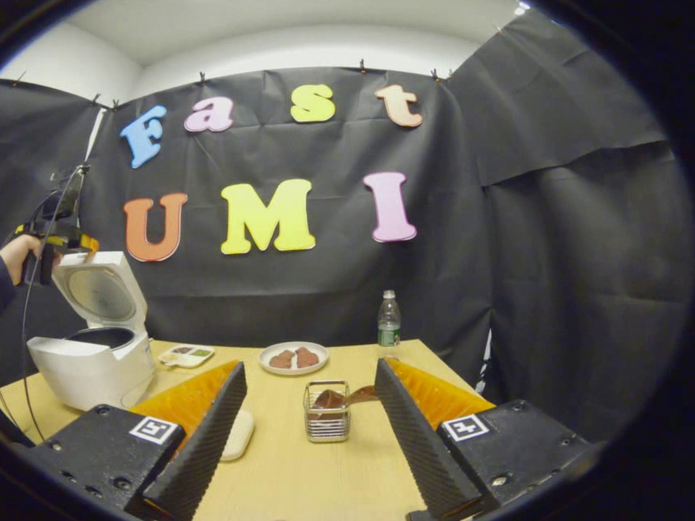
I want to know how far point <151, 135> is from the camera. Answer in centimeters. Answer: around 79.1 cm
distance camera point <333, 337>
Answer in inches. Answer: around 36.2 in
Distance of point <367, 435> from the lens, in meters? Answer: around 0.355 m
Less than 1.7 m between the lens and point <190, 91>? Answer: yes
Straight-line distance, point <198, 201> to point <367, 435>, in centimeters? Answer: around 100.5 cm
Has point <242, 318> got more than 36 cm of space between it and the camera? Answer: yes
